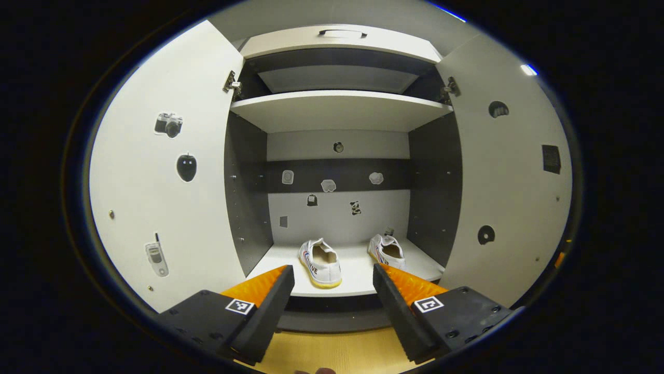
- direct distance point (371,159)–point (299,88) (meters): 0.38
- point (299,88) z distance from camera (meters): 0.47
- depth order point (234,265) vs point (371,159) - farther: point (371,159)
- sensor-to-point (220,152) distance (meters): 0.24
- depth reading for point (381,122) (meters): 0.43
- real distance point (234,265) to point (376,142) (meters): 0.55
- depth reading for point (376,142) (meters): 0.51
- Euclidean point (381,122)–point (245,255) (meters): 0.54
